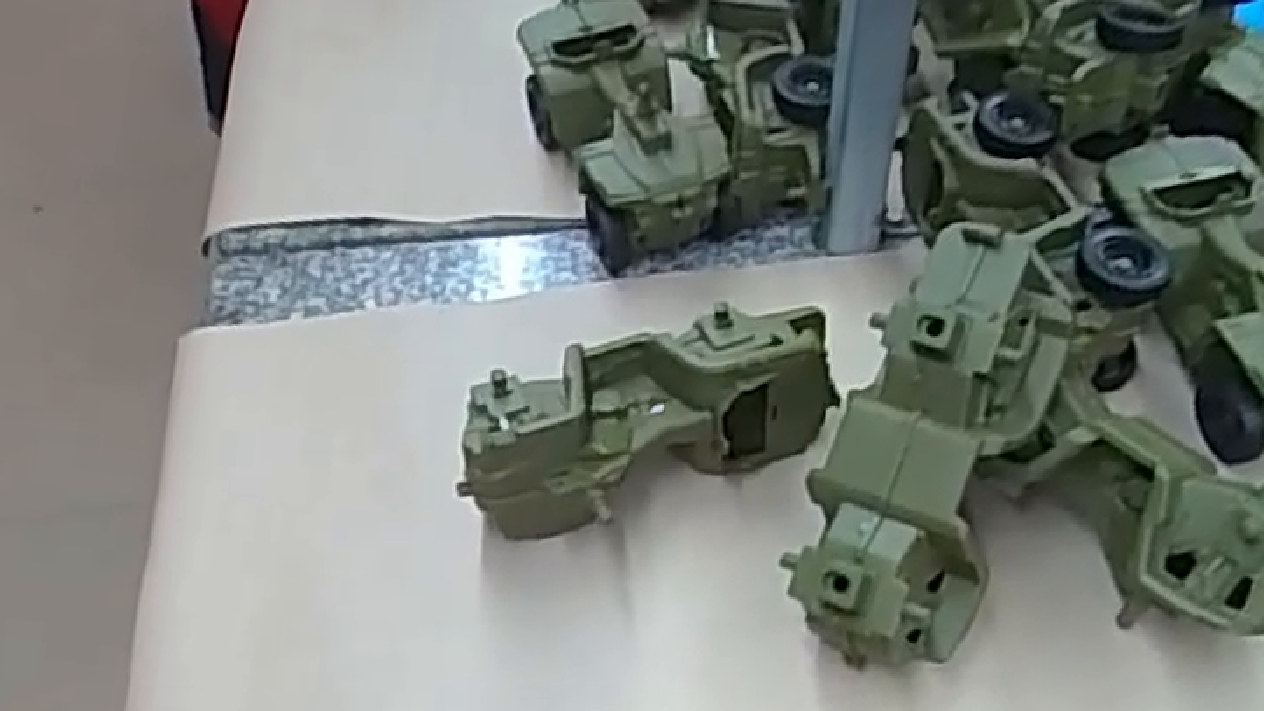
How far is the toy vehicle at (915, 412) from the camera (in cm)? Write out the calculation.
Edge pixels: (1005, 229), (851, 662)
Real span ~ 19.7 cm
Span in pixels = sqrt((1005 - 851)**2 + (662 - 229)**2) = 460 px
Focal length ~ 1300 px
Distance = focal length * real span / span in pixels = 1300 * 19.7 / 460 = 55.7 cm
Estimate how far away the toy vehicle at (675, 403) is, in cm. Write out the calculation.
Edge pixels: (455, 486), (828, 367)
Real span ~ 18.6 cm
Span in pixels = sqrt((828 - 455)**2 + (486 - 367)**2) = 392 px
Distance = focal length * real span / span in pixels = 1300 * 18.6 / 392 = 61.7 cm
